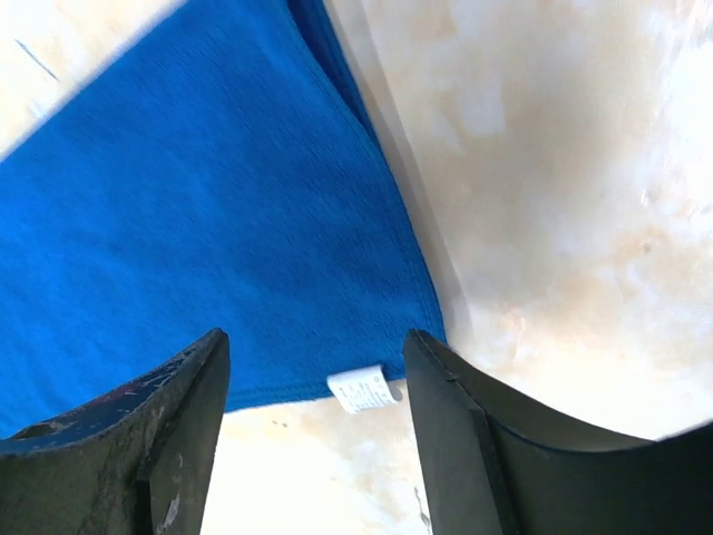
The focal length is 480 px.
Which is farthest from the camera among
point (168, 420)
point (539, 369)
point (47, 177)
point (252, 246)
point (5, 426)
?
point (5, 426)

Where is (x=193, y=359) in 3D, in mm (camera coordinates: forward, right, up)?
(111, -38, -22)

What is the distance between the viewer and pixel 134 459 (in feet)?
0.24

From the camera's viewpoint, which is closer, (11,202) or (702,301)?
(702,301)

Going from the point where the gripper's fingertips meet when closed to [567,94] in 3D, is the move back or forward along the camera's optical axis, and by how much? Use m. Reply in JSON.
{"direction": "back", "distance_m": 0.019}

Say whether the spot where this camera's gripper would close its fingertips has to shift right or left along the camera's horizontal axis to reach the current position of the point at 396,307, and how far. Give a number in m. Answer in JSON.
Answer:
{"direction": "right", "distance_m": 0.025}

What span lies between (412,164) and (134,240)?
134 mm

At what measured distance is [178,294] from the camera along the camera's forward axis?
0.21m

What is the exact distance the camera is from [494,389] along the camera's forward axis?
9.6 centimetres

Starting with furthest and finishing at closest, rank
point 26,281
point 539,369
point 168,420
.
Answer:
point 26,281, point 539,369, point 168,420

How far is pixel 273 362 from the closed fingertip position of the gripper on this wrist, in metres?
0.07

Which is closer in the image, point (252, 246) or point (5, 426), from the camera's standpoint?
point (252, 246)

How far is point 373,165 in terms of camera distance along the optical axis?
6.16 inches

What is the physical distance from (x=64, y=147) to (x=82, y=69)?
0.04m

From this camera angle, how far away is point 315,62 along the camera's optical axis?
0.15m

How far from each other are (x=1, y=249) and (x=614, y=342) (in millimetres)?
295

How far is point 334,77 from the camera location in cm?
15.0

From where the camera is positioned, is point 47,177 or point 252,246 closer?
point 252,246

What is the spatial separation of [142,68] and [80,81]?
0.04 meters

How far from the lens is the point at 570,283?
0.15 meters

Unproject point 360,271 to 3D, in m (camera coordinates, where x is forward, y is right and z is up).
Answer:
(0.171, 0.001, -0.001)

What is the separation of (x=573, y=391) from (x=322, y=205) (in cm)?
10.5

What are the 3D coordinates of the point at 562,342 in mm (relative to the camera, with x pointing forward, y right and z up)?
(156, 65, -24)

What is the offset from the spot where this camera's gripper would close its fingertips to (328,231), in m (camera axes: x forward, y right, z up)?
(0.023, 0.001, 0.034)

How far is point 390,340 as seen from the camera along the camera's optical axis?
175 mm

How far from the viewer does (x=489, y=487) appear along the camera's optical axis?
0.245ft

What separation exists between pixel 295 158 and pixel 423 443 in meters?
0.10
